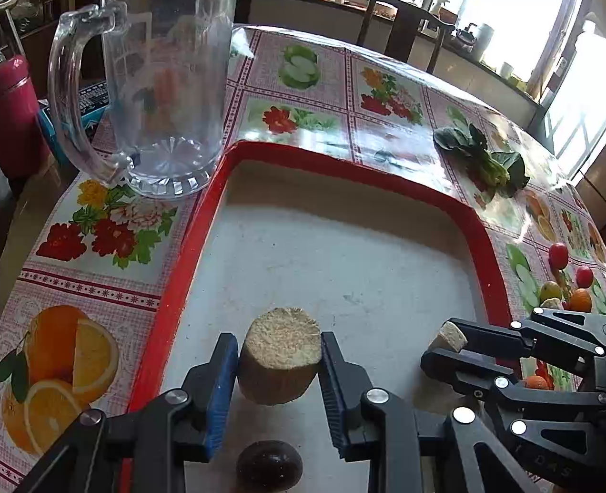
1. Point column 375, row 138 is how far from point column 251, row 125?
a) 3.5 inches b) 5.2 inches c) 2.3 inches
b)
2. Point column 308, row 79 is how far from point column 177, row 216?
a) 9.2 inches b) 5.2 inches
a)
3. Point column 77, row 123 is how far from point column 366, row 43?
a) 88.0 inches b) 57.2 inches
b)
4. What is the distance between the camera and point column 308, row 79?
a) 6.0 inches b) 12.0 inches c) 8.5 inches d) 4.2 inches
b)
5. Estimate how far from the lens point column 177, row 216 is.
a) 7.1 inches b) 14.1 inches
a)
6. I want to know how far point column 77, row 123 is from the camera.
a) 1.9 inches b) 3.9 inches
b)
7. camera distance: point column 422, row 95 less than point column 251, row 125?
a) No b) Yes
a)
8. Tell me how far into the scene point column 366, row 43 sits, measured from the camera.
a) 45.0 inches b) 8.1 inches c) 14.3 inches d) 25.4 inches
a)
